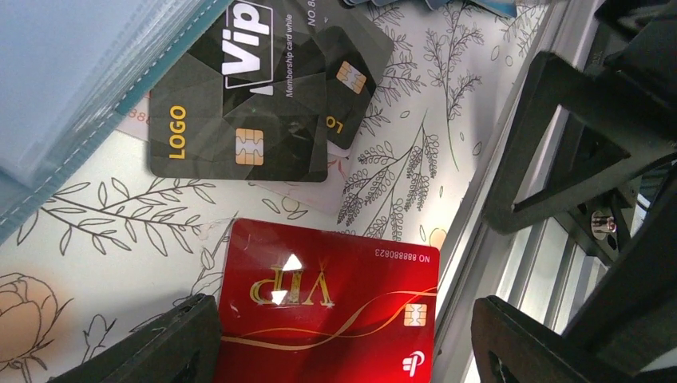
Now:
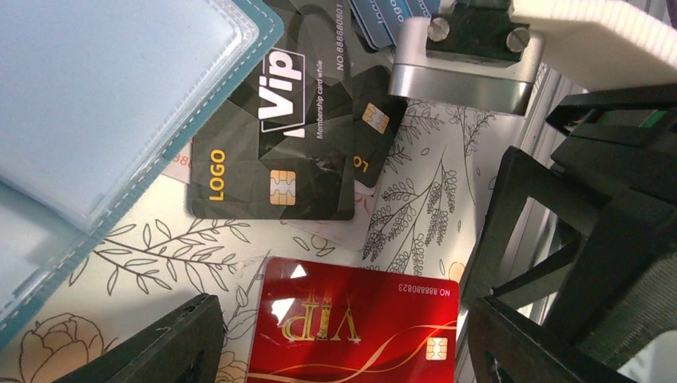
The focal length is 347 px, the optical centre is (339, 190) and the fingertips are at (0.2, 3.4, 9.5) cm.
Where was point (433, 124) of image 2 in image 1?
[413, 86]
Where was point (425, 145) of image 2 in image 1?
[405, 108]
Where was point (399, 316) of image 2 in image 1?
[376, 282]
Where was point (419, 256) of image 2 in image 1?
[398, 221]
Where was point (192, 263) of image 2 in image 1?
[152, 224]
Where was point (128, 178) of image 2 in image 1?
[69, 127]
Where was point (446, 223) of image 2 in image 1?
[427, 189]
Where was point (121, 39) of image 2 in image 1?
out of view
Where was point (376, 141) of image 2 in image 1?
[351, 101]
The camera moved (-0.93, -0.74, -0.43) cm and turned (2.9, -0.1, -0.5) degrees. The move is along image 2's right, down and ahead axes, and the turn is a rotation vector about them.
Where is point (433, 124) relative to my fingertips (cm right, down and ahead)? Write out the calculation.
Same point in image 1: (413, 86)
Lens distortion: small
Without the rotation = (413, 86) rotated by (-2.9, 0.1, 0.5) degrees = (413, 105)
Shift in x = 413 − 433 = -20 px
Pixels from centre = 413 − 339 = 74 px
Depth = (focal length × move right − pixels from centre × move ahead) ÷ shift = (347 × (-0.93) − 74 × (-0.43)) ÷ (-20) = (-322.71 − (-31.82)) ÷ (-20) = -290.89 ÷ (-20) = 14.5 cm
Right of the camera = (x − centre x) × depth ÷ focal length = (433 − 339) × 14.5 ÷ 347 = 3.9 cm
Down from the camera = (y − centre y) × depth ÷ focal length = (124 − 190) × 14.5 ÷ 347 = -2.8 cm
From the fingertips = (right, down, depth) − fingertips = (3.9, -2.8, 14.5) − (0.2, 3.4, 9.5) = (3.7, -6.2, 5.0) cm
Would closing now pinch that exact spot? no
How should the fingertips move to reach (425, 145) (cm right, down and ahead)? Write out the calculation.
Same point in image 1: (405, 108)
Lens distortion: small
Without the rotation = (405, 108) rotated by (-2.9, 0.1, 0.5) degrees = (406, 127)
Shift in x = 406 − 425 = -19 px
Pixels from centre = 406 − 339 = 67 px
Depth = (focal length × move right − pixels from centre × move ahead) ÷ shift = (347 × (-0.93) − 67 × (-0.43)) ÷ (-19) = (-322.71 − (-28.81)) ÷ (-19) = -293.9 ÷ (-19) = 15.5 cm
Right of the camera = (x − centre x) × depth ÷ focal length = (425 − 339) × 15.5 ÷ 347 = 3.8 cm
Down from the camera = (y − centre y) × depth ÷ focal length = (145 − 190) × 15.5 ÷ 347 = -2.0 cm
From the fingertips = (right, down, depth) − fingertips = (3.8, -2.0, 15.5) − (0.2, 3.4, 9.5) = (3.6, -5.4, 6.0) cm
Would closing now pinch that exact spot? no
